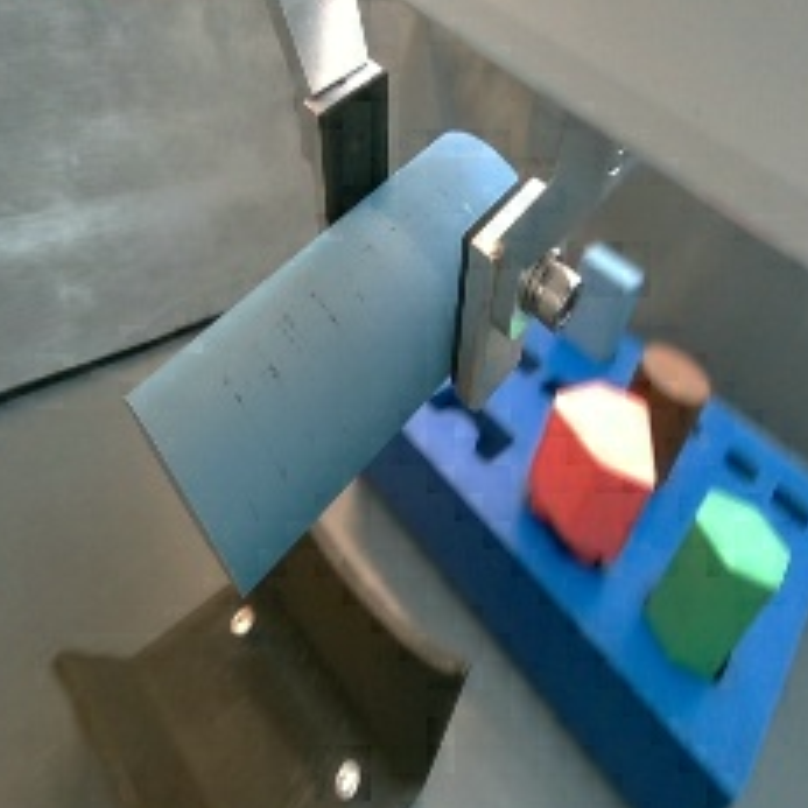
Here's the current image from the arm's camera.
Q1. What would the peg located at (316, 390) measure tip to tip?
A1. 10.3 centimetres

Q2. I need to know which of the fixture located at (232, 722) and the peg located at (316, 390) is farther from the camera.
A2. the fixture

